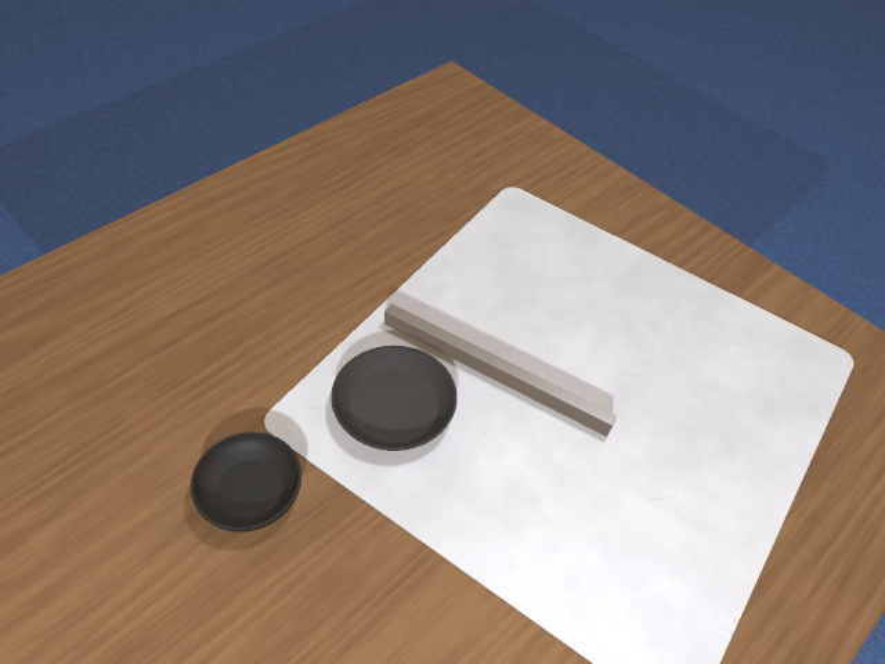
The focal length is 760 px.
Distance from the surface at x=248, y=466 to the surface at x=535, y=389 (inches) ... 9.6
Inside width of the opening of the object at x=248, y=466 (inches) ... 3.0
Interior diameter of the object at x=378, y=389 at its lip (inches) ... 3.9
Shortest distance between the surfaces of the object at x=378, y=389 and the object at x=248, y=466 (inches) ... 1.7
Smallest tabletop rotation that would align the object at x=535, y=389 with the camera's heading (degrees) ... 64
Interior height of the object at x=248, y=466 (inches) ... 0.6
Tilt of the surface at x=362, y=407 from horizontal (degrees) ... 0
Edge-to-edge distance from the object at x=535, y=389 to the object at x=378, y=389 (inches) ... 0.7
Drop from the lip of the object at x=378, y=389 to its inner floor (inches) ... 0.6
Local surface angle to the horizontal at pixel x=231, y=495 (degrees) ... 0
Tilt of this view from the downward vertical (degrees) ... 39
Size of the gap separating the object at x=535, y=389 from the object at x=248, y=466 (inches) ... 6.1
